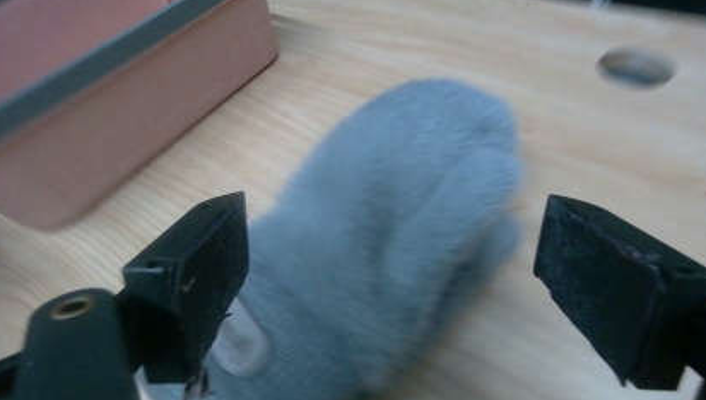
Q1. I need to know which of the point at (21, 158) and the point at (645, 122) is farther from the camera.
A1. The point at (645, 122).

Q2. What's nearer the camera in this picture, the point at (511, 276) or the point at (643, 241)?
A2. The point at (643, 241).

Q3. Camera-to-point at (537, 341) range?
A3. ~17.6 cm.

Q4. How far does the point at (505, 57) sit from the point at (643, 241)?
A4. ~28.7 cm.

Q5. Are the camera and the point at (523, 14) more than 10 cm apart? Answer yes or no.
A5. Yes.

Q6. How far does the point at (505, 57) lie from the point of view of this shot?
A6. ~31.3 cm.

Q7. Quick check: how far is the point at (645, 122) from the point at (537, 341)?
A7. ~18.1 cm.

